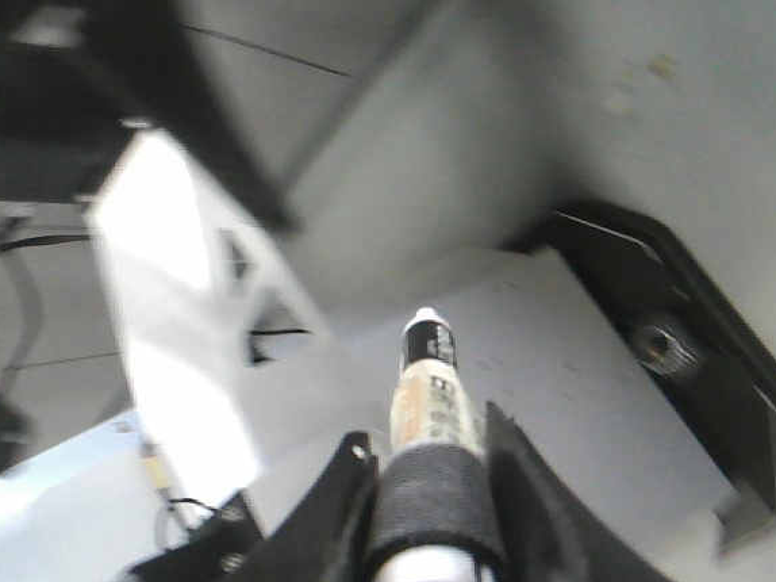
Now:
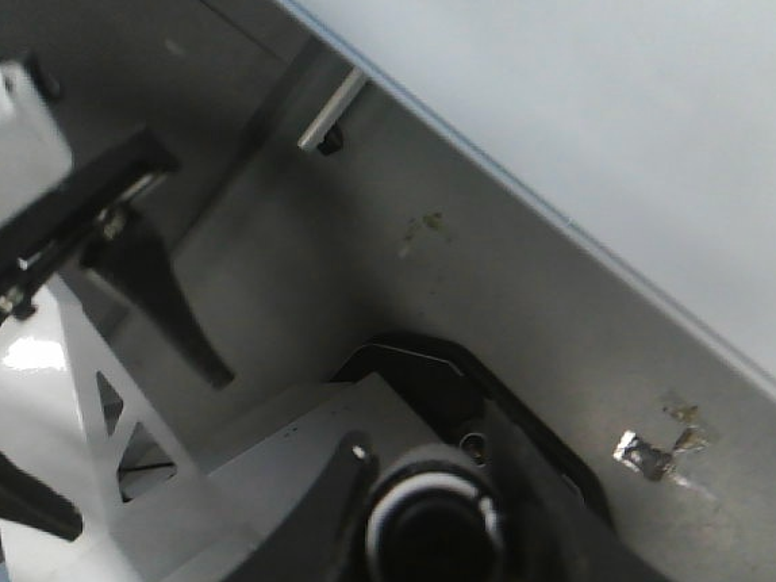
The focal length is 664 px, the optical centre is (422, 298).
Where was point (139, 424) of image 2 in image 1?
[272, 288]
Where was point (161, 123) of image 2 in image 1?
out of view
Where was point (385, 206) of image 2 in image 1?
[599, 44]
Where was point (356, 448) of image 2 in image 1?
on the gripper
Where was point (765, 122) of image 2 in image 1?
out of view
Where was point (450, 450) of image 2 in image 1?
on the gripper
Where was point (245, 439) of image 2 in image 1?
[398, 308]
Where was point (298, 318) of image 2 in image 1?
[480, 174]
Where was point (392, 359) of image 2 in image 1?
[579, 234]
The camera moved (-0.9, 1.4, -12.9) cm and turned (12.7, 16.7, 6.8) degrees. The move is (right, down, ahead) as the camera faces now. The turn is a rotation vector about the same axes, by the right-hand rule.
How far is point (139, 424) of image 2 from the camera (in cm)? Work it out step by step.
In image 1: (272, 288)
Lens distortion: small
Corrected for the turn = (272, 288) rotated by (-12.7, -16.7, -6.8) degrees = (49, 479)
Parallax in x = 49 - 139 = -90 px
Pixels from centre = 49 - 422 = -373 px
Depth = (focal length * move right - pixels from centre * move ahead) / parallax = (664 * (-0.9) - (-373) * (-12.9)) / (-90) = (-597.6 - 4811.7) / (-90) = -5409.3 / (-90) = 60.1 cm
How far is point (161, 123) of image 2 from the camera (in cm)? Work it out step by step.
In image 1: out of view, so can't triangulate
Depth: about 106.6 cm
